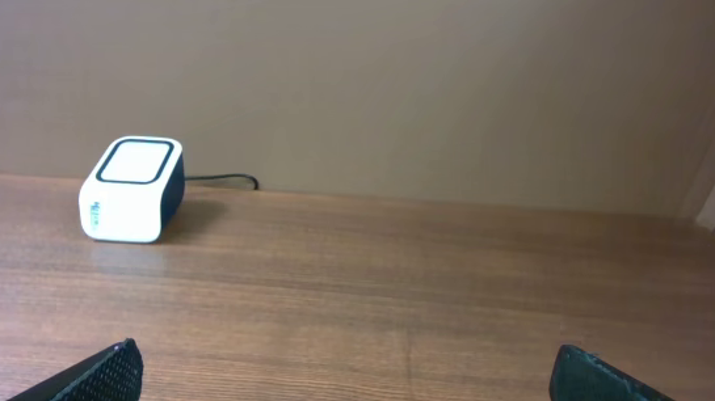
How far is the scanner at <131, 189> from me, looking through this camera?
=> That's 459 millimeters.
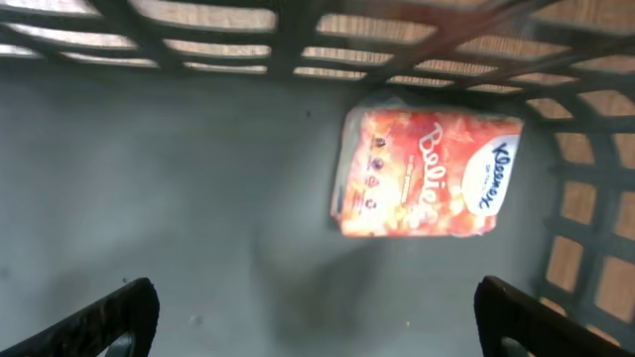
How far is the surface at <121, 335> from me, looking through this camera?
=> That's 79 millimeters.
